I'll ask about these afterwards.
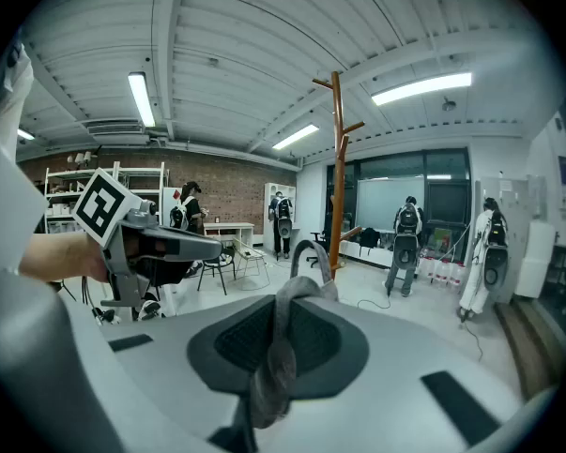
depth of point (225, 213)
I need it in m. 3.34m
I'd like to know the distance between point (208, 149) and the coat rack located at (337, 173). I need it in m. 3.14m
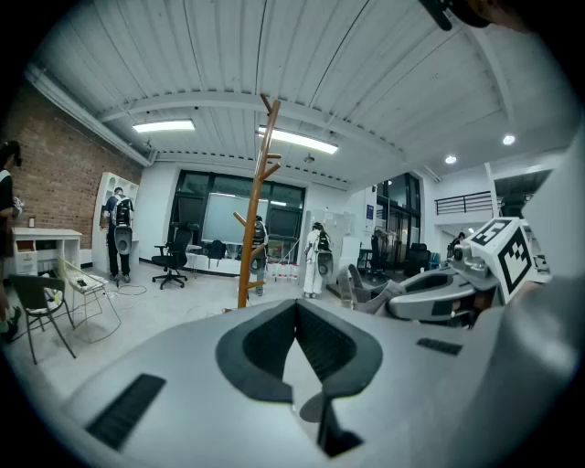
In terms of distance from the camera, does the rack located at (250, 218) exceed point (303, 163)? no
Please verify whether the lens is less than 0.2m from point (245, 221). no
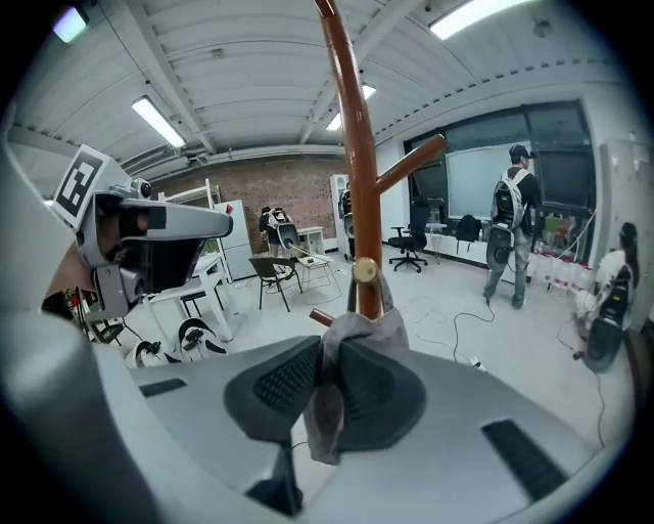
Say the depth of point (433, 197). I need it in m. 2.61m
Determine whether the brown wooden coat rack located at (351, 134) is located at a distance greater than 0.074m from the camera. yes
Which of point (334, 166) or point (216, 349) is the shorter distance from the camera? point (216, 349)
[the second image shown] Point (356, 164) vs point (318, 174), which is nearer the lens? point (356, 164)
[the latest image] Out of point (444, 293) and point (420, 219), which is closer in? point (444, 293)
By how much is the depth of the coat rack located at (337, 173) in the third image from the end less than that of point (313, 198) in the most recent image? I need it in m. 2.90m
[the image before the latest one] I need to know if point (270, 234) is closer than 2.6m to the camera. no
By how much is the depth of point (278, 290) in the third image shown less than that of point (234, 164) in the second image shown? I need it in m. 0.73m
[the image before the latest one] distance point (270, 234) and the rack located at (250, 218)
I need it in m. 2.95m
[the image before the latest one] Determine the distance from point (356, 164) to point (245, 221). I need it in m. 2.89m
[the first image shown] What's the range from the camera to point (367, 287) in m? 1.87m
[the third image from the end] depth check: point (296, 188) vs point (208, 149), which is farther point (296, 188)
